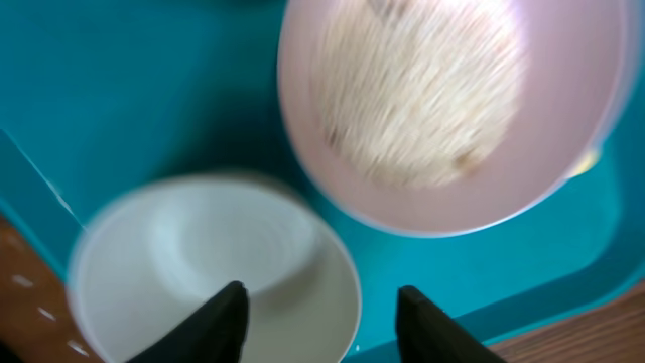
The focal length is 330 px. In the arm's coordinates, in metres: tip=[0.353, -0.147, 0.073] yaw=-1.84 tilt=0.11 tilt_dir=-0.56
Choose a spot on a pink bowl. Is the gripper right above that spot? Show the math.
Pink bowl: pixel (578, 31)
Going straight down, the gripper lands at: (317, 199)
Gap right in the image ≈ 0.094 m
Gap up in the image ≈ 0.077 m
Image right, in the arm's axes = (cos(yaw), sin(yaw)) = (cos(-1.84), sin(-1.84)) = (-0.266, -0.964)
Image up, in the arm's axes = (-sin(yaw), cos(yaw)) = (0.964, -0.266)
Move = gap right · image right + gap up · image up = 0.094 · (-0.266, -0.964) + 0.077 · (0.964, -0.266) = (0.049, -0.111) m
Goal = tip + move = (0.353, -0.147) + (0.049, -0.111) = (0.402, -0.258) m
Distance to move = √(0.049² + (-0.111)²) = 0.121 m
Lined up (within 0.02 m)? 0.121 ≥ 0.02, so no
